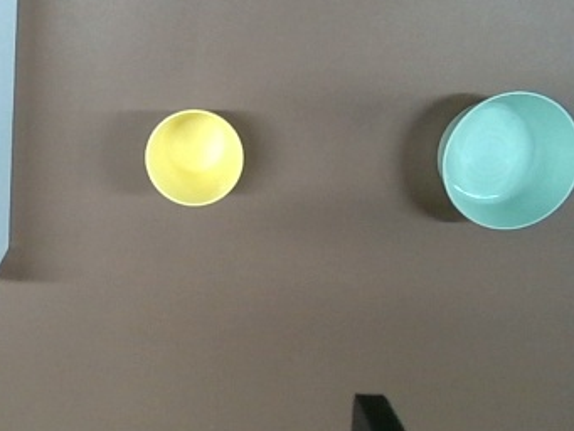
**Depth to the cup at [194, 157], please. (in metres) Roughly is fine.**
0.59 metres.

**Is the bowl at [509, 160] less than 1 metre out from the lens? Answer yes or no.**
Yes.

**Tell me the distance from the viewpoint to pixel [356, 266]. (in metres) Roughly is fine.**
0.64 metres.

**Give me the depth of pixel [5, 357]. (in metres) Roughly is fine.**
0.62 metres.

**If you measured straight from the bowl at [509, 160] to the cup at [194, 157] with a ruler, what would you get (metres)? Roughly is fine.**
0.29 metres.

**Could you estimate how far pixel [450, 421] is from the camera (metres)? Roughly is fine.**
0.70 metres.

